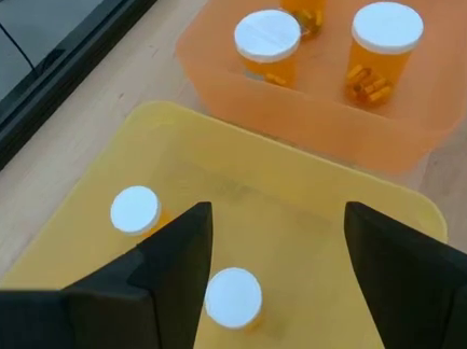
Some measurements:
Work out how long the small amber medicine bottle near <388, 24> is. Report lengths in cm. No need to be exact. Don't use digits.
Seven centimetres.

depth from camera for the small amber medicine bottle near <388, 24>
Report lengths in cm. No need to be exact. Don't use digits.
Twenty-three centimetres.

